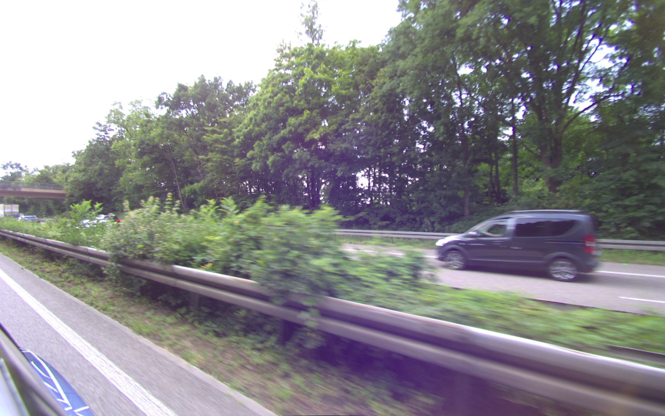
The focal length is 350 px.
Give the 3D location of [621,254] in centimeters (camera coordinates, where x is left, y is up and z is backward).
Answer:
(-688, -108, -809)

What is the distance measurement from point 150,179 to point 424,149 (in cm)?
3854

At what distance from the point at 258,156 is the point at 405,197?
1186 cm

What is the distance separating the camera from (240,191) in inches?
1329

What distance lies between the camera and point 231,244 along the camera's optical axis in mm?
5847

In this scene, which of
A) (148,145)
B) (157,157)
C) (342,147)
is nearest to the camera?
(342,147)

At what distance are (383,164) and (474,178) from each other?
5837 millimetres

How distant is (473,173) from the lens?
20998 millimetres

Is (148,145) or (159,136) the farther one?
(148,145)

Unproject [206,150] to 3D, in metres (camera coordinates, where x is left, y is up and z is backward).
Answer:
(12.14, 5.55, -34.85)

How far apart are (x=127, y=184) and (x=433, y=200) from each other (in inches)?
2063

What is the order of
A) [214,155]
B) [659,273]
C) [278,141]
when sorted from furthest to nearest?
[214,155]
[278,141]
[659,273]

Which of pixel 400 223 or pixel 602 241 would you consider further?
pixel 400 223

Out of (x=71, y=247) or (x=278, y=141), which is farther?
(x=278, y=141)

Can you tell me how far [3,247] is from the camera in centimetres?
1607

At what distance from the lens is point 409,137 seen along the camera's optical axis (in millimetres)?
20647

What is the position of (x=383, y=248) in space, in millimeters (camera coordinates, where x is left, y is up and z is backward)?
(-634, -449, -3867)

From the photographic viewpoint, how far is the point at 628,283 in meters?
8.51

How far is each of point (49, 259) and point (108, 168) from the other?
175 ft

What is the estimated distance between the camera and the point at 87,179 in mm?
58658

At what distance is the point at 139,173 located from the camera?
44.8m

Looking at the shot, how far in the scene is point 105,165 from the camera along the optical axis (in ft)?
190

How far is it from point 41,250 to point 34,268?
2.84 metres
